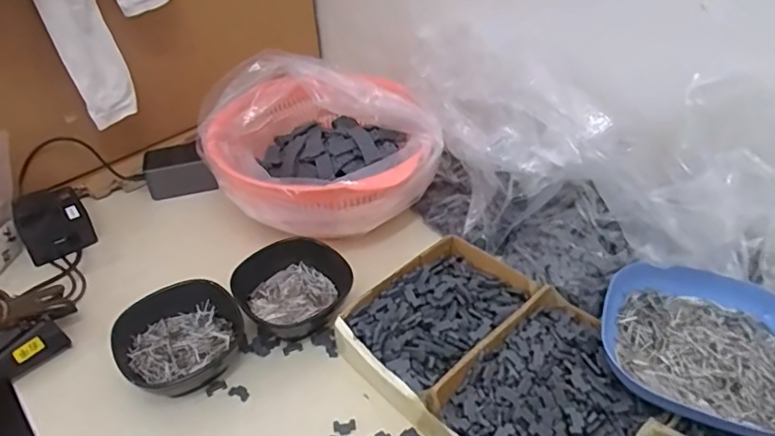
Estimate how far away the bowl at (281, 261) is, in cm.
54.2
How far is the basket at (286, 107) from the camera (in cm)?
64.6
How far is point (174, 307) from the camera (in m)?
0.479
